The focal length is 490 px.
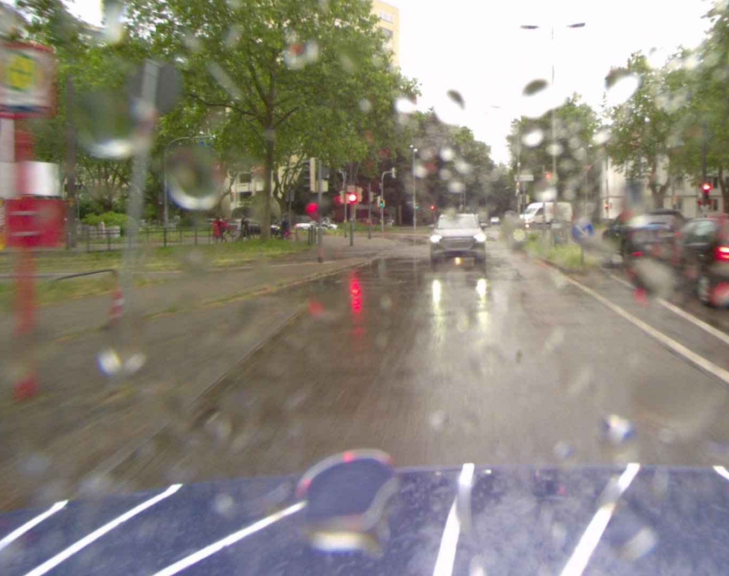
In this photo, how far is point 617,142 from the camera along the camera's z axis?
46.8 meters

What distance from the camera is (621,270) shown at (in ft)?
40.1

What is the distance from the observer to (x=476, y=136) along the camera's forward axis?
74.7 m

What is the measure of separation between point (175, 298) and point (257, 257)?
9.08 meters

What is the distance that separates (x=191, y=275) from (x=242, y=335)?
8.69 m

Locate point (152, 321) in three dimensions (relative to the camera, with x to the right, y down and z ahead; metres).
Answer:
(-3.25, 0.47, 9.04)

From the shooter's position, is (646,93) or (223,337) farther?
(646,93)

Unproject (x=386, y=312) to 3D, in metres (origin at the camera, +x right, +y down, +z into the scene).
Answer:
(0.48, 0.41, 8.74)

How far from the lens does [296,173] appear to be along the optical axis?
58.3m

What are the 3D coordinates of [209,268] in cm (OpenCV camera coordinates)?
(-459, -74, 1693)

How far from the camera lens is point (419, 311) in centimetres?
867

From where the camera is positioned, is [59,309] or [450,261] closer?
[59,309]

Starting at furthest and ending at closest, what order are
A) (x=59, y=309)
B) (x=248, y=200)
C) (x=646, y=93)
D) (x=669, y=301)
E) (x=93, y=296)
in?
(x=248, y=200) → (x=646, y=93) → (x=93, y=296) → (x=59, y=309) → (x=669, y=301)

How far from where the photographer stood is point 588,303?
811 centimetres

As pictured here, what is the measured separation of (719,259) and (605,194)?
65689mm

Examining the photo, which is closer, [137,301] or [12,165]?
[12,165]

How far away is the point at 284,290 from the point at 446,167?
61033 mm

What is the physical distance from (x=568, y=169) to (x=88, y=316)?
66.7m

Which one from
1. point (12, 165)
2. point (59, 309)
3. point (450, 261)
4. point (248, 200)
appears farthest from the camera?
point (248, 200)

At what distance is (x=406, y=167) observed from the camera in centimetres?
6275

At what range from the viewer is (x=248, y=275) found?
15.2 m

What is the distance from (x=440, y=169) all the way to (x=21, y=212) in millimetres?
66063

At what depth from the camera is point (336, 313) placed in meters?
9.00
